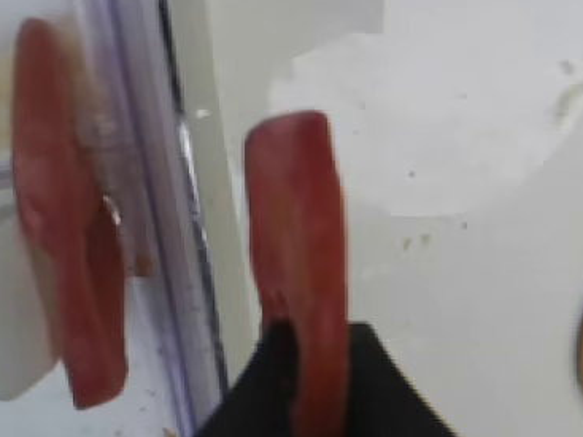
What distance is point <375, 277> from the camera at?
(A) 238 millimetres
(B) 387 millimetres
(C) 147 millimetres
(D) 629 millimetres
(A)
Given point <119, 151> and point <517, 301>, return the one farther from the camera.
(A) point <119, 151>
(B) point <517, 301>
(B)
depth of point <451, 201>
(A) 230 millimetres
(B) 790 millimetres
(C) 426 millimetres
(A)
